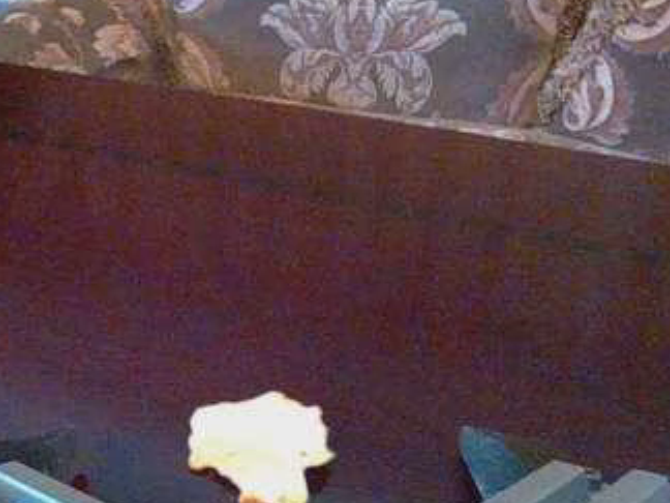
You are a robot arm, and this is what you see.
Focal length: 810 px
The crumpled white paper scrap at (261,448) — depth? Write numbers in words. Answer: Twenty-one centimetres.
What's the as-the-crow-flies distance from the spot at (257,112) to the crumpled white paper scrap at (261,448)? Write numbers in words. Answer: Twenty centimetres.
closer to camera: the spot at (460,172) or the spot at (369,40)? Answer: The spot at (460,172).
What distance is the spot at (114,448) from the camera at? Write numbers in words. Answer: Twenty-one centimetres.
Tell me how much more distant the spot at (257,112) is than the spot at (354,379). Write numbers in words. Answer: Fourteen centimetres.
